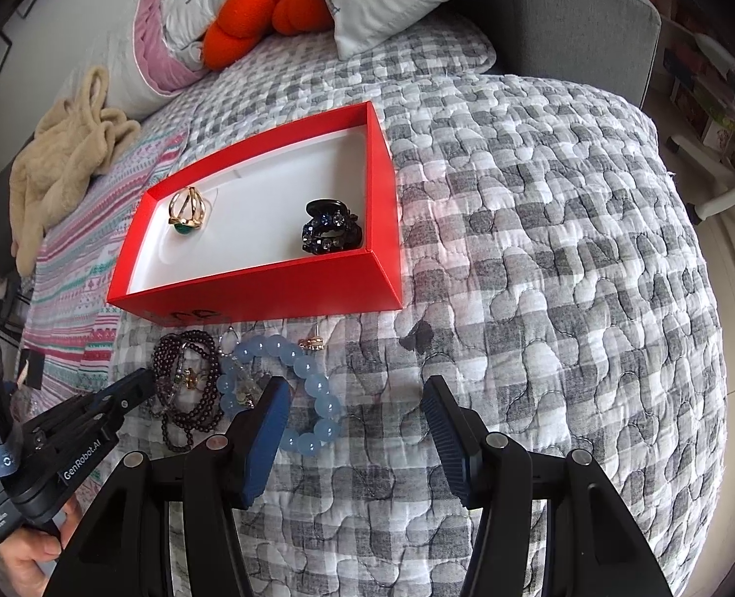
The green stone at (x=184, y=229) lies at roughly 6.4in from the camera.
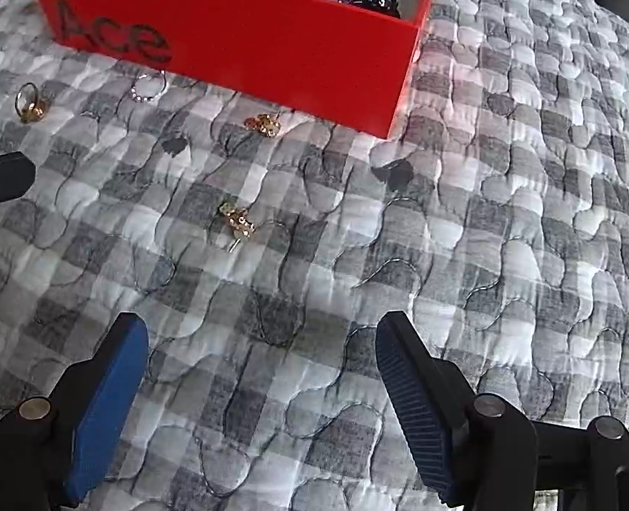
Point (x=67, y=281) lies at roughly 5.4in from the camera.
